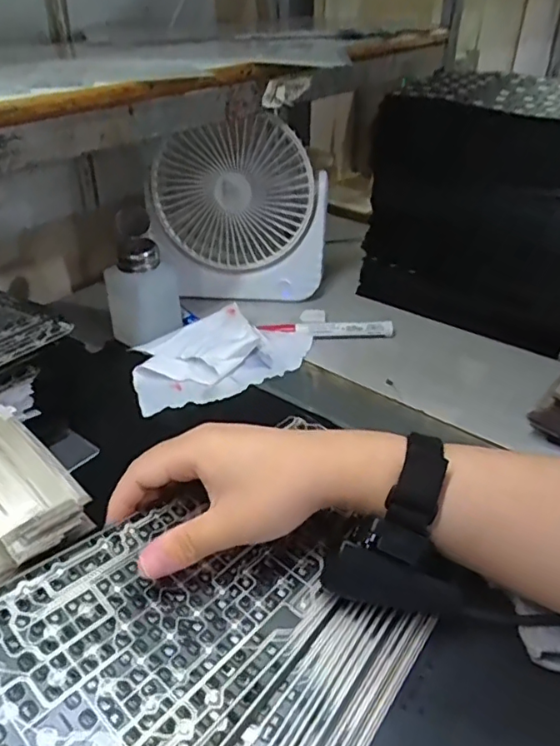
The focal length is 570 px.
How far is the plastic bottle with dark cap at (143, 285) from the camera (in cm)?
55.2
